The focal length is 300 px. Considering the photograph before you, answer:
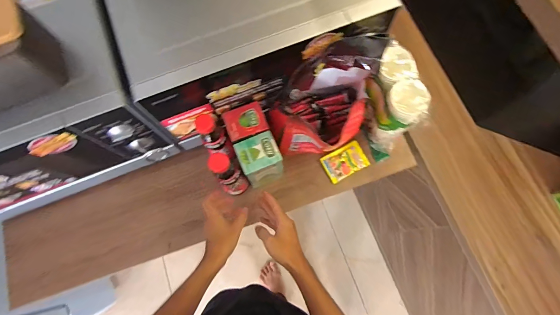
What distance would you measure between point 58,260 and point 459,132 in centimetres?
98.8

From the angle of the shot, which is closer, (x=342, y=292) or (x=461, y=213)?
(x=461, y=213)

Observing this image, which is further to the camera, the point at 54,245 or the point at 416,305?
the point at 416,305

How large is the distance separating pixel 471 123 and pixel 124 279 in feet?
4.60

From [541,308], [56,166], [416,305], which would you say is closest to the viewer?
[56,166]

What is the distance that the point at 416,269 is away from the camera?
3.392 feet

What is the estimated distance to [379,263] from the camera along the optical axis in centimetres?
133.3

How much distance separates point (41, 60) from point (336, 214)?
124.5cm

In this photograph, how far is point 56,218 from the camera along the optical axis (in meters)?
0.68

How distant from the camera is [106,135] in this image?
1.740 ft

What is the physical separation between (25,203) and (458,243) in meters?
0.97

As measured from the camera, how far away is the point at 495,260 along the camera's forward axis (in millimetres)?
671

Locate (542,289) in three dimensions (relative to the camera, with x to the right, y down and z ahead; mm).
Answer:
(563, 284, 648)

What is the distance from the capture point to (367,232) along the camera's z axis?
4.523ft

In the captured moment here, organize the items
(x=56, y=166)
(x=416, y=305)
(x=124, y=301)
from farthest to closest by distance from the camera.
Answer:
1. (x=124, y=301)
2. (x=416, y=305)
3. (x=56, y=166)

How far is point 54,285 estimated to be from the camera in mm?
665

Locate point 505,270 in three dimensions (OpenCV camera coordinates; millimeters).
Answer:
(497, 248, 664)

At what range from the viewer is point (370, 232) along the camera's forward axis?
53.99 inches

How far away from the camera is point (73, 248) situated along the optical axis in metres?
0.68

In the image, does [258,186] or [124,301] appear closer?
[258,186]

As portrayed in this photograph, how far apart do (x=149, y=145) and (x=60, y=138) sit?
16.4 centimetres

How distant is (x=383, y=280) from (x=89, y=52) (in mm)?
1317

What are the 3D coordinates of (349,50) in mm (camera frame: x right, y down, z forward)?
(122, -188, 531)
